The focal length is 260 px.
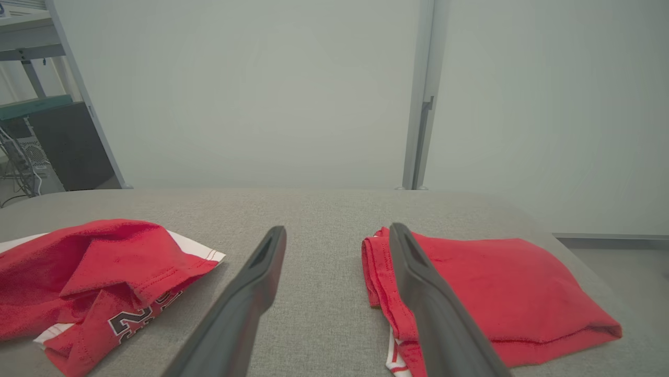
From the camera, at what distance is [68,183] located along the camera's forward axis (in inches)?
54.52

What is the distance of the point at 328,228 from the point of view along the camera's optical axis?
1.217 ft

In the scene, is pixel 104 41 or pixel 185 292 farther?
pixel 104 41

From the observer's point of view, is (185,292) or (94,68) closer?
(185,292)

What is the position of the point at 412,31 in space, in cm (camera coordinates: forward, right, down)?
(62.0, 19.4, -43.7)

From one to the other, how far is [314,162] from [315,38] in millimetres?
328

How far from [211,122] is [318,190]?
1.577 feet

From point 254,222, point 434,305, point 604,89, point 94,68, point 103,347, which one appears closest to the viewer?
point 434,305

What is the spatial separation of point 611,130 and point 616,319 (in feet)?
2.416

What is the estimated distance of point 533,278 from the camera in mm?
251

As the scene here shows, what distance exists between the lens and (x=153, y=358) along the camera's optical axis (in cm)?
21.7

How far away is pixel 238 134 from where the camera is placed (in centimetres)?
78.4

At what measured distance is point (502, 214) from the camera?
16.72 inches

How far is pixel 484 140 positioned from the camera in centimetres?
73.1

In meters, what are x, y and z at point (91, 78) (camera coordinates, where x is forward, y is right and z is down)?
(0.737, -0.714, -0.393)

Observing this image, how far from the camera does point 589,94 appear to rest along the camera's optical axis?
647 mm

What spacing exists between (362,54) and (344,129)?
195 mm

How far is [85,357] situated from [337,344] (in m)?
0.206

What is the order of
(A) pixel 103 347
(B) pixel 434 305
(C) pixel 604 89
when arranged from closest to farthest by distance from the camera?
(B) pixel 434 305, (A) pixel 103 347, (C) pixel 604 89

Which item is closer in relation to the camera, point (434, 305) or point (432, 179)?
point (434, 305)

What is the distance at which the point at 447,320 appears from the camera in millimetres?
66

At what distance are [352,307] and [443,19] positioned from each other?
69.7 centimetres

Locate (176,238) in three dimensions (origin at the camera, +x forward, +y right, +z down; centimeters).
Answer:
(30.5, -18.6, 3.3)
